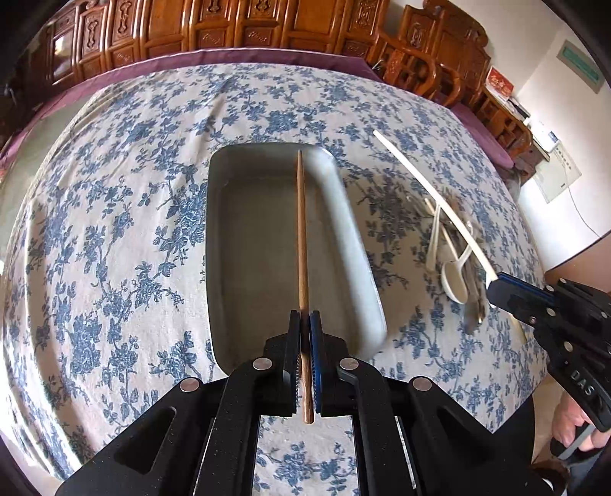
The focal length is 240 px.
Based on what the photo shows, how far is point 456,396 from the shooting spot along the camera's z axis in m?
0.198

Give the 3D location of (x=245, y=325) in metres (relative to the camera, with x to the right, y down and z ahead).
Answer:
(-0.051, 0.056, 0.192)

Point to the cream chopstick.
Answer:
(433, 193)

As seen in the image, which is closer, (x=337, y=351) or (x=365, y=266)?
(x=337, y=351)

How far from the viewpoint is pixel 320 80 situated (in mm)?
411

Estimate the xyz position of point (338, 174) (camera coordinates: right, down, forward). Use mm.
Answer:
(32, -81, 214)

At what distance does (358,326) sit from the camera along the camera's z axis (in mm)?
204

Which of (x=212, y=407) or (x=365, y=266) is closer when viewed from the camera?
(x=212, y=407)

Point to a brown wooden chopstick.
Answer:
(301, 229)

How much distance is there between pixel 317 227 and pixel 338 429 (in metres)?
0.202

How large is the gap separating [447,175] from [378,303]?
1.113 ft

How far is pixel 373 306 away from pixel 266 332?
9.3cm

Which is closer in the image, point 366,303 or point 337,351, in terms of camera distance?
point 337,351

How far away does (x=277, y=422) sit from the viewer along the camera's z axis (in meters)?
0.163

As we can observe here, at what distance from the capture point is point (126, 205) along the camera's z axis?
210mm

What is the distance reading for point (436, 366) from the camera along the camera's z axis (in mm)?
210

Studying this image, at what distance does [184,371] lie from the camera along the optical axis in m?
0.164

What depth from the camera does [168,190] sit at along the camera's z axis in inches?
8.95

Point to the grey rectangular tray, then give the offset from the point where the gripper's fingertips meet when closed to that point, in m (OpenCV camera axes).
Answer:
[248,243], offset (-0.054, -0.050, 0.092)

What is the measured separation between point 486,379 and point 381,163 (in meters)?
0.347
